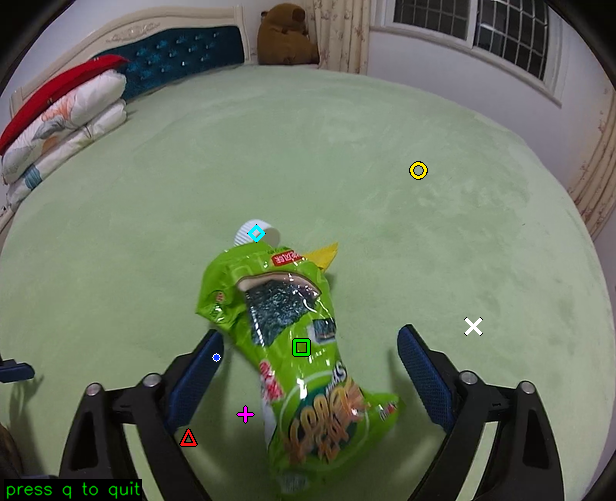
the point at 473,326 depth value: 5 inches
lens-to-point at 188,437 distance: 4 inches
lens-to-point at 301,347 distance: 4 inches
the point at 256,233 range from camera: 6 inches
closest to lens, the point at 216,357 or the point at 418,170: The point at 216,357
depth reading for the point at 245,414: 4 inches
